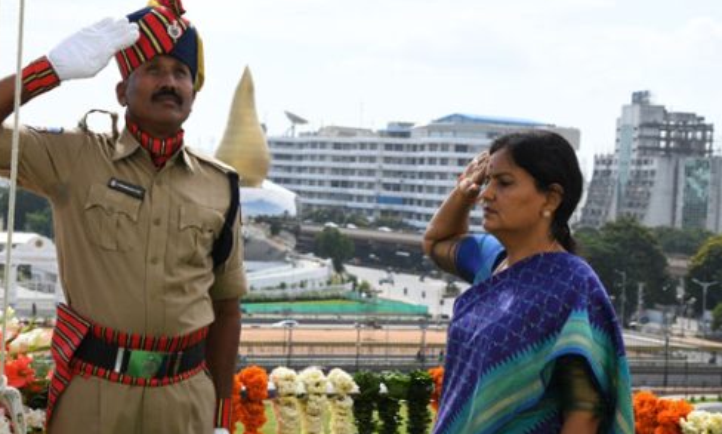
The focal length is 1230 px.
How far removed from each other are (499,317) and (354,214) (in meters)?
63.4

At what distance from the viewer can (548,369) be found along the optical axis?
6.10 ft

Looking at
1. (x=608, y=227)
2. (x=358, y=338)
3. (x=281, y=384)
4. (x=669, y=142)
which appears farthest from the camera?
(x=669, y=142)

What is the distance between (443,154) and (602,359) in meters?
58.3

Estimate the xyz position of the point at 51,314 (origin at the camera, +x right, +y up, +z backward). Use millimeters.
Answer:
(-6816, -2147, -27153)

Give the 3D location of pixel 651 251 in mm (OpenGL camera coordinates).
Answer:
(8613, -1006, -36714)

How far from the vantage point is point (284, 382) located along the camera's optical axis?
3507mm

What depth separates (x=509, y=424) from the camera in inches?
74.5

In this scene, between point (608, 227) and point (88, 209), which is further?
point (608, 227)

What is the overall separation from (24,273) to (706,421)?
1220 inches

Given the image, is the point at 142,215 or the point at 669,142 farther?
the point at 669,142

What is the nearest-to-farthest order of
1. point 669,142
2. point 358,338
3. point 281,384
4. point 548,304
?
point 548,304, point 281,384, point 358,338, point 669,142

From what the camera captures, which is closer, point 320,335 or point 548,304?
point 548,304

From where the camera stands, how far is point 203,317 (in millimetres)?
2217

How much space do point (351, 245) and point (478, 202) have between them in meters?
44.8

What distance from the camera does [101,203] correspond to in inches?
83.8

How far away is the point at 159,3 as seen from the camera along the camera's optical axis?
7.35 ft

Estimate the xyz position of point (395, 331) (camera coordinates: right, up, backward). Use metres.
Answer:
(0.84, -2.74, -29.84)

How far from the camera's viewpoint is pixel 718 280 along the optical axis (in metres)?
35.9

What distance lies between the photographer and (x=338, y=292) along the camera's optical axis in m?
38.8

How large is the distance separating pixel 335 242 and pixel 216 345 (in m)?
43.6

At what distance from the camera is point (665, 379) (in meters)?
25.9

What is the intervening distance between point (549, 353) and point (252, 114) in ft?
129
